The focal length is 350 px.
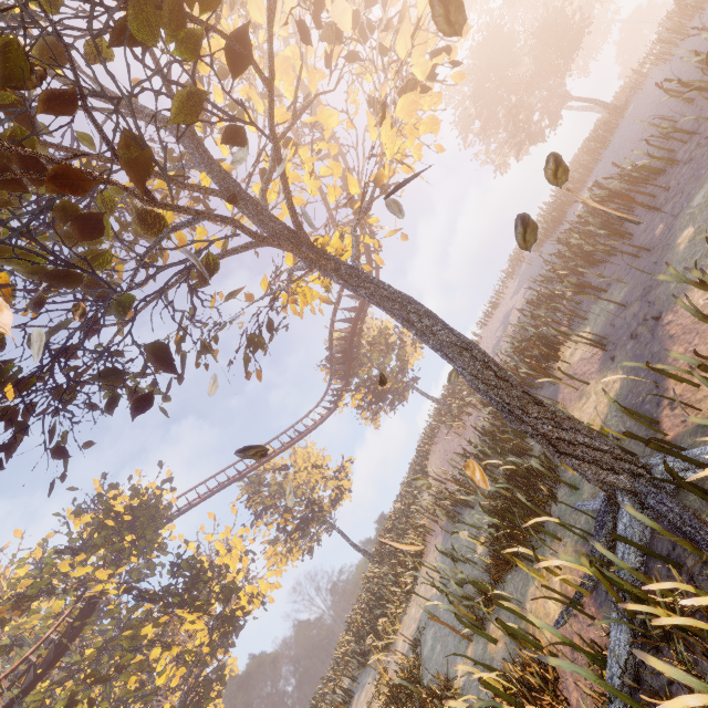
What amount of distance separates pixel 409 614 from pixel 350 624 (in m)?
17.4

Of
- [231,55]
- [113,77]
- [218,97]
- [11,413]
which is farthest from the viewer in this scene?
[218,97]

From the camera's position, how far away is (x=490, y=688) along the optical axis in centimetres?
461

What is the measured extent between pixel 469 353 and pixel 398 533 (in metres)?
21.9

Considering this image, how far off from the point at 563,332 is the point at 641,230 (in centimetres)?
328

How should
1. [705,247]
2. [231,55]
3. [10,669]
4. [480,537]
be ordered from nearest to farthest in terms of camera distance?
[231,55]
[705,247]
[480,537]
[10,669]

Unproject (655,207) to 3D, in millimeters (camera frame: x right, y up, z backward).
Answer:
(7644, 3717, -8977)

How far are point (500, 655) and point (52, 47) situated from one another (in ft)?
34.6

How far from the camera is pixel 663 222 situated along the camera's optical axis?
8.40 metres

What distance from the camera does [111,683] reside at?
51.8ft

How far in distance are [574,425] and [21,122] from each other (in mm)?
7143

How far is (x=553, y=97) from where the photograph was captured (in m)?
29.8

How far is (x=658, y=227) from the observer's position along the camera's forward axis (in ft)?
28.0

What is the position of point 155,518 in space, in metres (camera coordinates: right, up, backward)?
(-13.52, -11.19, -24.11)

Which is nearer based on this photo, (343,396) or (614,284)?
(614,284)

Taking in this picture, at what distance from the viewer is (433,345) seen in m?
4.78

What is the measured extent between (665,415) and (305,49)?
8787 mm

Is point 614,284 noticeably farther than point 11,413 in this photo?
Yes

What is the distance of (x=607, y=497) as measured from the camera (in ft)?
14.8

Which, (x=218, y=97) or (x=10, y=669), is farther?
(x=10, y=669)

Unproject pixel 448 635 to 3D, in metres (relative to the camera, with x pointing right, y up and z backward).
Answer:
(2.53, -7.53, -9.47)

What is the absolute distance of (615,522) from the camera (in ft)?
15.1

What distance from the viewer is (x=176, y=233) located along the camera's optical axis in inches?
322
